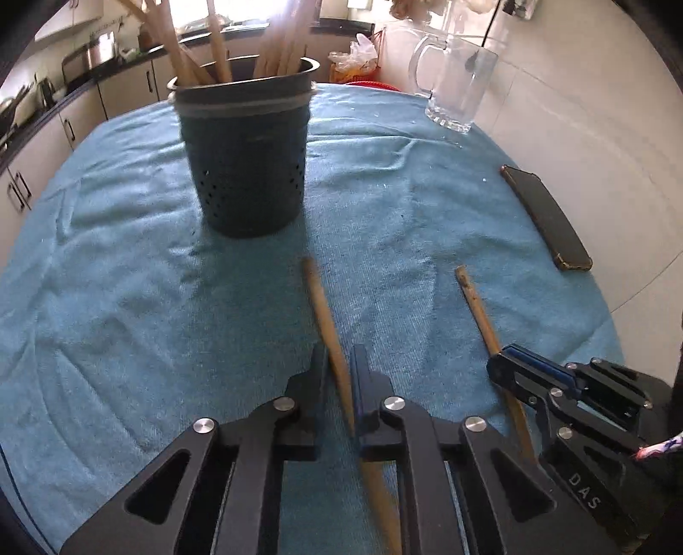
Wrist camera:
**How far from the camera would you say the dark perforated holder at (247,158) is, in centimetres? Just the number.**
11.2

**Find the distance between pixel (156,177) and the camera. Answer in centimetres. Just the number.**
18.6

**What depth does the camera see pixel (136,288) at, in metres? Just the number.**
0.131

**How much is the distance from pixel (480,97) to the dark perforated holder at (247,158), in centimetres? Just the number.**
38.3

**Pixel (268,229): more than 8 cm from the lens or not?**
yes

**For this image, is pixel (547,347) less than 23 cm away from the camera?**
yes

